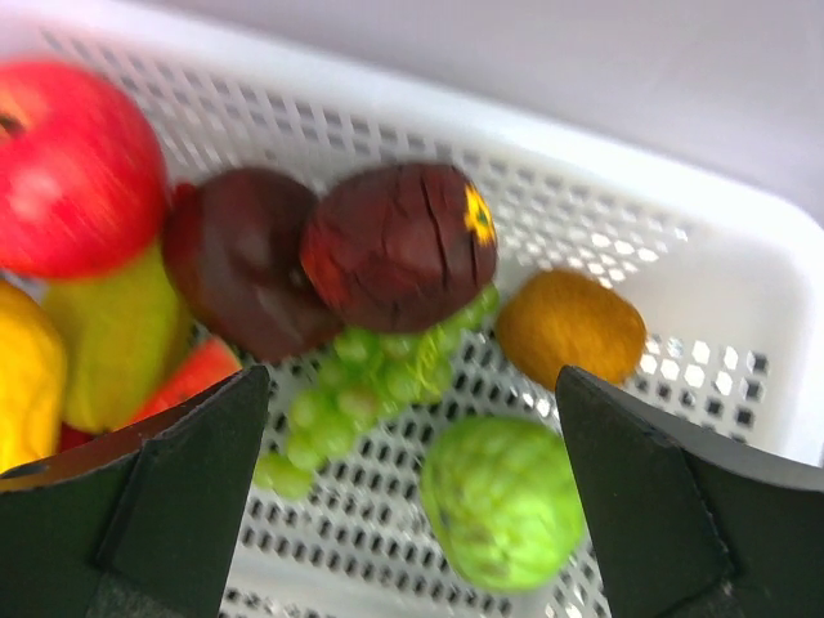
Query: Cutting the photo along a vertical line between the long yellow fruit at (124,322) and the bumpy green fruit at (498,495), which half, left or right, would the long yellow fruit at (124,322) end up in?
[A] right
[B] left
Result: B
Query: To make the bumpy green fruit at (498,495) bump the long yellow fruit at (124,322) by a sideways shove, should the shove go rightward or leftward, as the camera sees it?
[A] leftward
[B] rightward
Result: A
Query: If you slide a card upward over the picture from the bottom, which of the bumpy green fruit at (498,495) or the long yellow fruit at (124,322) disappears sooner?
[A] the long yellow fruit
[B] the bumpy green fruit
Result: B
